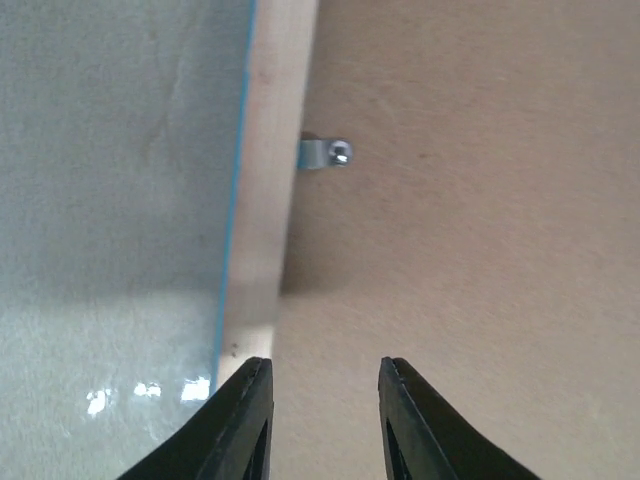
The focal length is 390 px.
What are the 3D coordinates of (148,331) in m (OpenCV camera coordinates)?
(-0.053, 0.028, 0.119)

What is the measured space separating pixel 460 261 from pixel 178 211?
0.300 ft

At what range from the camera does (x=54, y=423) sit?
0.383 ft

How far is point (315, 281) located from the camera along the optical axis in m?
0.124

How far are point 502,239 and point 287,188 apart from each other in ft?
0.253

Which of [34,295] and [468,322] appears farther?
[468,322]

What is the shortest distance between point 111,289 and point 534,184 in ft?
0.458

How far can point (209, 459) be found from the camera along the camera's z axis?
54mm

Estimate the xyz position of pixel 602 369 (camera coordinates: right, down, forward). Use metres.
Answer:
(0.120, 0.055, 0.165)

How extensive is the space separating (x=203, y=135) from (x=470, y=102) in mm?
81

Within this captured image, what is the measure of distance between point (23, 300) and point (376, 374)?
10.8 cm

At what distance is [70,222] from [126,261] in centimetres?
1.8

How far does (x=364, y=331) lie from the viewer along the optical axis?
12.8cm

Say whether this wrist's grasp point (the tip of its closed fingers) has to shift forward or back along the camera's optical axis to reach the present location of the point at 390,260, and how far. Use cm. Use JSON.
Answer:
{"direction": "forward", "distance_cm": 3.0}

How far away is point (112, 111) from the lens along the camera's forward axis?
10.4 cm

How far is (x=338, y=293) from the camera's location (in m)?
0.125

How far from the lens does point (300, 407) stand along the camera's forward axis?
126 mm

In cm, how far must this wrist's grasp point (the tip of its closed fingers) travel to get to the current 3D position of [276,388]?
3.6

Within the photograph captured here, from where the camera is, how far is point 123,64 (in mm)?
103

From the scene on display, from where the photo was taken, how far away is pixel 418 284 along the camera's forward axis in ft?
0.423

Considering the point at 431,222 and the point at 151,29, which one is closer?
the point at 151,29

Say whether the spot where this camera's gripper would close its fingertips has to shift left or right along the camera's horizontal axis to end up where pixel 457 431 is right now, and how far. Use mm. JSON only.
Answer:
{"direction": "right", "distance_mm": 19}

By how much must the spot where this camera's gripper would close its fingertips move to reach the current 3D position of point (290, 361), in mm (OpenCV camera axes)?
(-11, 5, 30)

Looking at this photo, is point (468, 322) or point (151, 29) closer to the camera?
point (151, 29)

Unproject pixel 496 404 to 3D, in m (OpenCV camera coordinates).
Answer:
(0.068, 0.063, 0.150)
